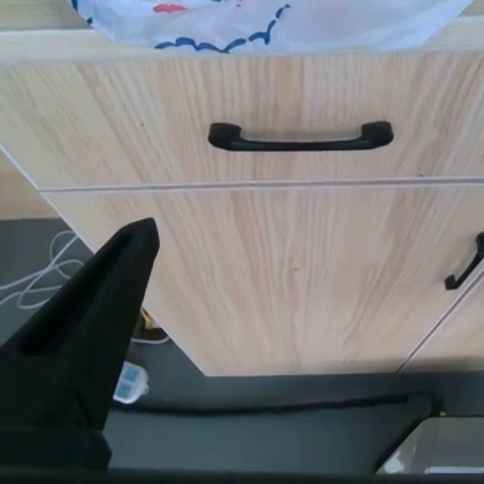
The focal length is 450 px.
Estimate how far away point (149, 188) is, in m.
0.379
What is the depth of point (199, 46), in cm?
21.6
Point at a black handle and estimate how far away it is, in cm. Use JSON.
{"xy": [300, 145], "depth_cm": 31.2}
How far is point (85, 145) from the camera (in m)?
0.330
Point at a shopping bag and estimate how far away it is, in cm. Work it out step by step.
Location: (260, 20)
Edge pixels: (92, 26), (442, 26)
Size in the image = 442 − 92 = 350 px
True size ≈ 16.7 cm
Depth = focal length × true size ÷ size in the image = 450 × 16.7 ÷ 350 = 21.5 cm
